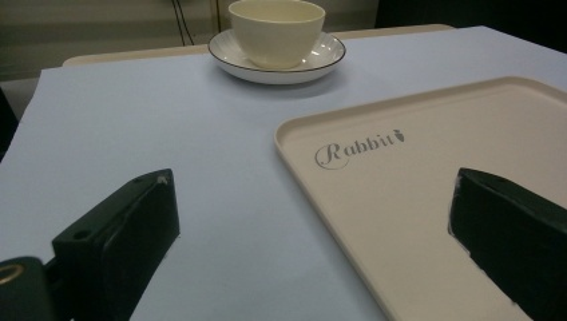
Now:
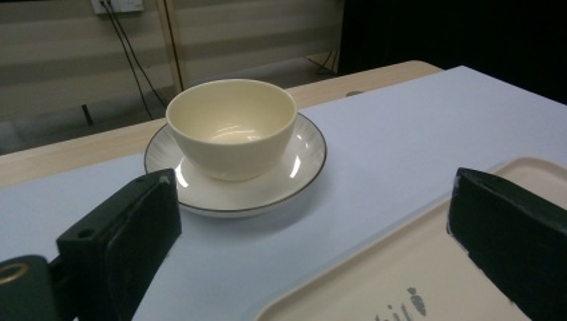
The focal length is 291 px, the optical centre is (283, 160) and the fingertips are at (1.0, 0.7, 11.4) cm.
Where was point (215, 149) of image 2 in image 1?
[261, 26]
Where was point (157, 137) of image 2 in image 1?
[216, 38]
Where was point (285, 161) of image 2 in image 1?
[310, 59]
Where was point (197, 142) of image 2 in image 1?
[249, 20]
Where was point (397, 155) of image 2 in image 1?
[405, 70]
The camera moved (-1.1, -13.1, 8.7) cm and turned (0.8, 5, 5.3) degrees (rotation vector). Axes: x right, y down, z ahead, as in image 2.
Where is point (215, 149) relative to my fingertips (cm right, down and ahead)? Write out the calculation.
In image 1: (261, 26)
Lens distortion: small
Corrected for the turn = (261, 26) rotated by (-0.8, -5, -5.3) degrees = (223, 33)
Shift in y = 33 - 149 = -116 px
Pixels from centre = 33 - 160 = -127 px
Depth = (focal length * move down - pixels from centre * move ahead) / shift = (291 * (-13.1) - (-127) * 8.7) / (-116) = (-3812.1 - (-1104.9)) / (-116) = -2707.2 / (-116) = 23.3 cm
Right of the camera = (x - centre x) * depth / focal length = (215 - 283) * 23.3 / 291 = -5.4 cm
Down from the camera = (y - centre y) * depth / focal length = (149 - 160) * 23.3 / 291 = -0.9 cm
Offset = (right, down, depth) - fingertips = (-5.4, -0.9, 23.3) - (1.0, 0.7, 11.4) = (-6.4, -1.6, 11.9) cm
Between the fingers? no
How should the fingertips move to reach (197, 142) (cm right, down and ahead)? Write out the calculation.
In image 1: (249, 20)
Lens distortion: small
Corrected for the turn = (249, 20) rotated by (-0.8, -5, -5.3) degrees = (210, 28)
Shift in y = 28 - 142 = -114 px
Pixels from centre = 28 - 160 = -132 px
Depth = (focal length * move down - pixels from centre * move ahead) / shift = (291 * (-13.1) - (-132) * 8.7) / (-114) = (-3812.1 - (-1148.4)) / (-114) = -2663.7 / (-114) = 23.4 cm
Right of the camera = (x - centre x) * depth / focal length = (197 - 283) * 23.4 / 291 = -6.9 cm
Down from the camera = (y - centre y) * depth / focal length = (142 - 160) * 23.4 / 291 = -1.4 cm
Offset = (right, down, depth) - fingertips = (-6.9, -1.4, 23.4) - (1.0, 0.7, 11.4) = (-7.9, -2.1, 12.0) cm
Between the fingers? no
